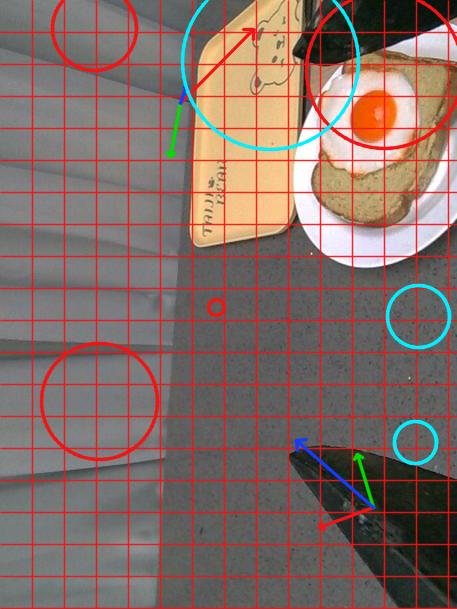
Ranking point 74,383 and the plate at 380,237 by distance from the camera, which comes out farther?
Point 74,383

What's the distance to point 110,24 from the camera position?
667 millimetres

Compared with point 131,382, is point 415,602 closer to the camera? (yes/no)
Yes

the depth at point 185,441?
699 millimetres

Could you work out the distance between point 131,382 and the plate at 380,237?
458 millimetres

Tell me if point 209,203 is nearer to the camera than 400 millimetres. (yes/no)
No

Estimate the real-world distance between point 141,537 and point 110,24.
803 millimetres

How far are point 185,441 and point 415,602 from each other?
664 millimetres

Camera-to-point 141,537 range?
745 millimetres

